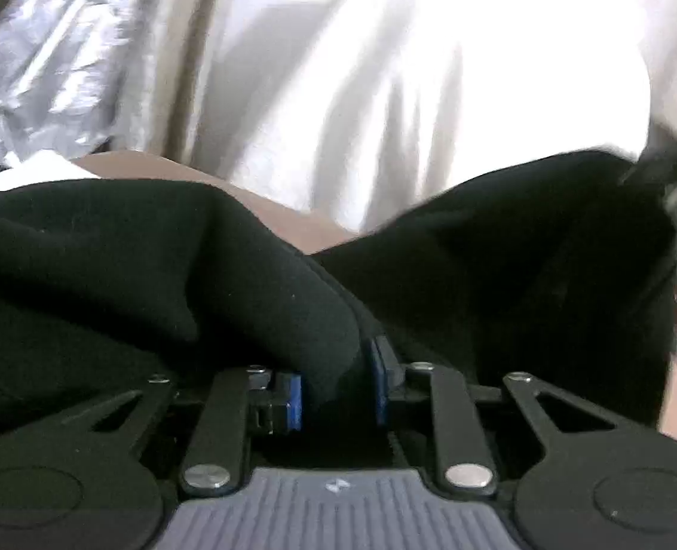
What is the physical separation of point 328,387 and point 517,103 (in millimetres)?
753

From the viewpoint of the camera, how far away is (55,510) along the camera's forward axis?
0.160 feet

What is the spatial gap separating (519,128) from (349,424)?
744 millimetres

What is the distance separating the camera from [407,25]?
2.323 ft

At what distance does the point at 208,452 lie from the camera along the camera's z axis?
0.227 ft

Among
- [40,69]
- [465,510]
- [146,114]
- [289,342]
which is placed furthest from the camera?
[146,114]

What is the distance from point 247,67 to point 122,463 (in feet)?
3.674

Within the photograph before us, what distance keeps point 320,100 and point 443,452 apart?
0.793 m

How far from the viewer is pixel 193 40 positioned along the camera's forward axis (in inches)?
36.73

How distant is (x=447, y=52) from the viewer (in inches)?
27.62

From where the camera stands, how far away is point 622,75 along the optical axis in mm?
684

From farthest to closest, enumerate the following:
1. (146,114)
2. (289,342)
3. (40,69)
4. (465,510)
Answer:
(146,114) → (40,69) → (289,342) → (465,510)

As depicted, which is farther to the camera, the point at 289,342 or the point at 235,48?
the point at 235,48

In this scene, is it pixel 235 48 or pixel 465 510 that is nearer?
pixel 465 510

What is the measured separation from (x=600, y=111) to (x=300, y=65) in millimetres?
576

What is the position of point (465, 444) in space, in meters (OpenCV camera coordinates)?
(0.022, 0.029, 0.072)

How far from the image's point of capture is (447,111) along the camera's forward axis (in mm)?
719

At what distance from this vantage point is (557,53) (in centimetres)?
69.2

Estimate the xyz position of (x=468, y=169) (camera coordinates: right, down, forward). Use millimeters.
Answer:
(226, -181, 743)

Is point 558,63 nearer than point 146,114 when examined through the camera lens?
Yes

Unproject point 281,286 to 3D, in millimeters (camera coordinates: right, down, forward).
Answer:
(-15, 3, 122)

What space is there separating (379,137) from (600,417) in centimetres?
73.2

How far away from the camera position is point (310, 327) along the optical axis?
12.4 cm
